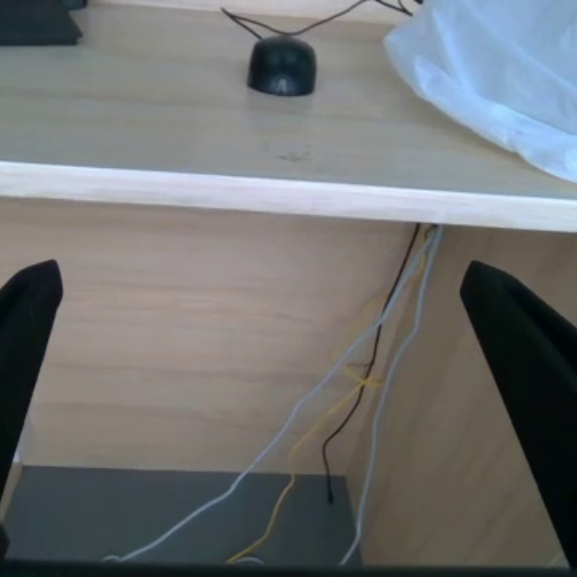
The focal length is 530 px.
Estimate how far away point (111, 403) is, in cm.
105.9
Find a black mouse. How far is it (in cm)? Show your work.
Position in the image: (282, 61)
Endpoints: (250, 65), (314, 65)
Span in the image = 314 − 250 = 64 px
True span ≈ 4.8 cm
Depth = focal length × true span ÷ span in the image = 530 × 4.8 ÷ 64 = 39.8 cm
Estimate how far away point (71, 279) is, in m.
0.872
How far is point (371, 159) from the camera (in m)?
0.287
